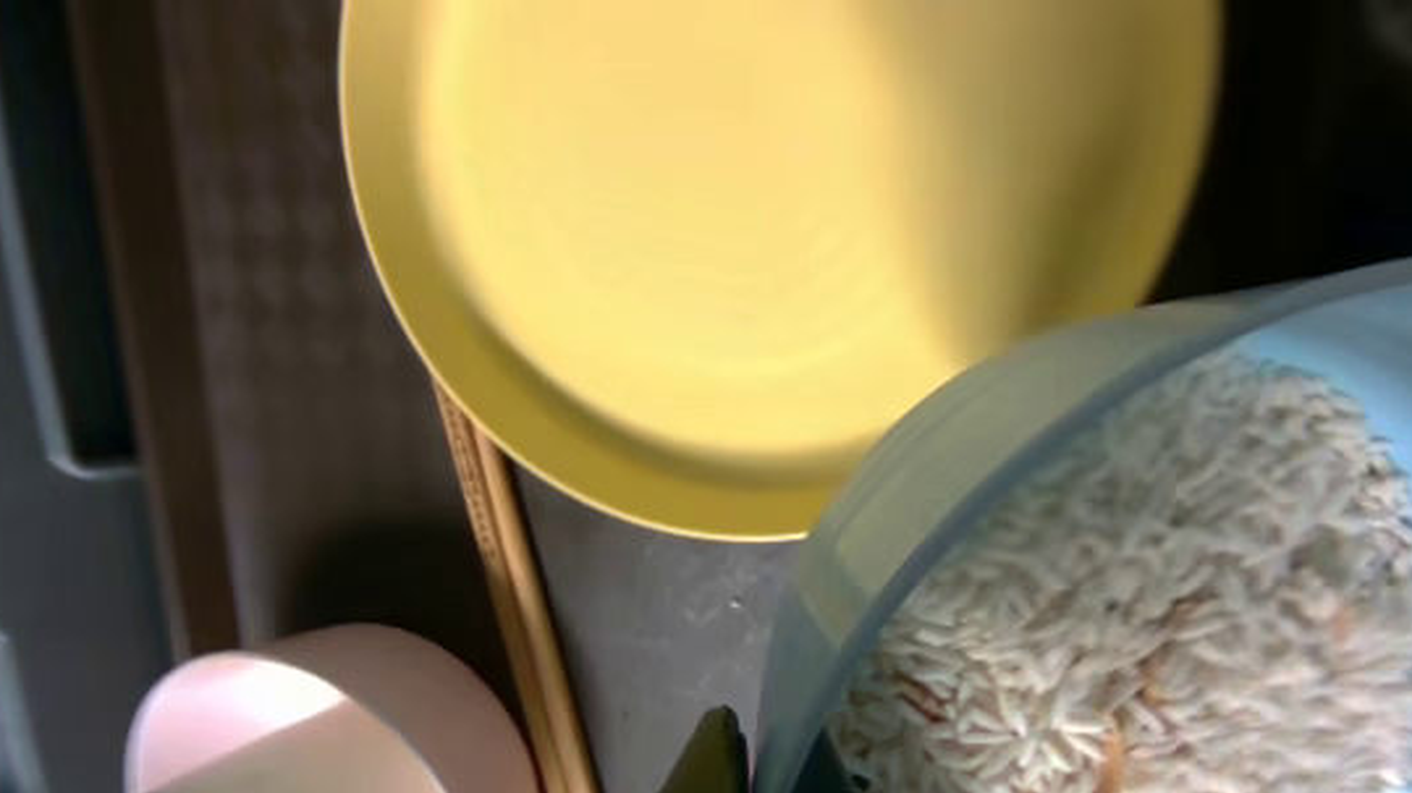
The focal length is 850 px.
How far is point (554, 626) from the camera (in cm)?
24.2
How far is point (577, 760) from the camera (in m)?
0.247
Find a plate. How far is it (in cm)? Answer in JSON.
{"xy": [732, 208], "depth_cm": 19.6}
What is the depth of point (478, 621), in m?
0.249
